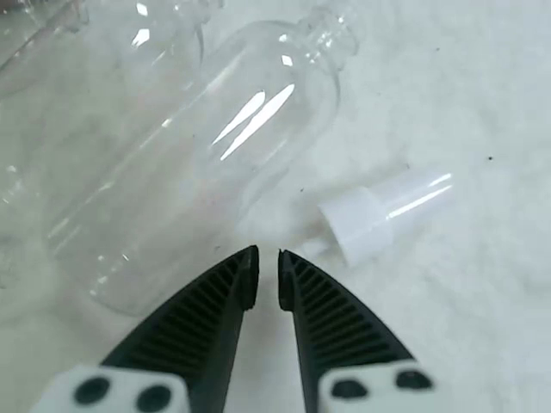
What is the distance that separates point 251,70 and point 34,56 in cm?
8.6

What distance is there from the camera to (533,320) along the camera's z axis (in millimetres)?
137

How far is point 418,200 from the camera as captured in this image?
138 millimetres

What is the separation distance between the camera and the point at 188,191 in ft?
0.47

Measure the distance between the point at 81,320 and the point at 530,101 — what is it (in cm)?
18.4

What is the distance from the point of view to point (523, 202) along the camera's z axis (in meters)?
0.14

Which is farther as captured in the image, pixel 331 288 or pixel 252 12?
pixel 252 12

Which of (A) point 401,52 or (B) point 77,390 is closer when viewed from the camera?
(B) point 77,390

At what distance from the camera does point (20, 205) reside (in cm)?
14.3

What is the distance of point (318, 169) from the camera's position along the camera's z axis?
0.14 metres

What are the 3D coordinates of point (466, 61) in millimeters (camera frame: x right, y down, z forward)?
(67, -54, 145)

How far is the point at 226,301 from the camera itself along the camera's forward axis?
106mm

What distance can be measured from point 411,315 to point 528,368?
0.04 metres

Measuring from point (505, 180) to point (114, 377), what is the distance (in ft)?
0.45

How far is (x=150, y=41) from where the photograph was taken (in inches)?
5.95

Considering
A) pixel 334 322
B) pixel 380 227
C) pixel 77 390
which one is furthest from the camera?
pixel 380 227

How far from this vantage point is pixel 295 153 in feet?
0.48

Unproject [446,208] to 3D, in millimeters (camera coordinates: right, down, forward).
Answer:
(58, 1, 140)

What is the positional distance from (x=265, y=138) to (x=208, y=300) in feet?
0.22

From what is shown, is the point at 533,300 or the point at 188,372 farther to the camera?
the point at 533,300

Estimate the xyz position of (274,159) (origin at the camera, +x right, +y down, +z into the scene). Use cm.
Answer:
(-0.4, -1.8, 14.5)

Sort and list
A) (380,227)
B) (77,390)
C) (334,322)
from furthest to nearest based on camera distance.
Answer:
(380,227)
(334,322)
(77,390)

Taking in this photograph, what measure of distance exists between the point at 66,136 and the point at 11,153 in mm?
21
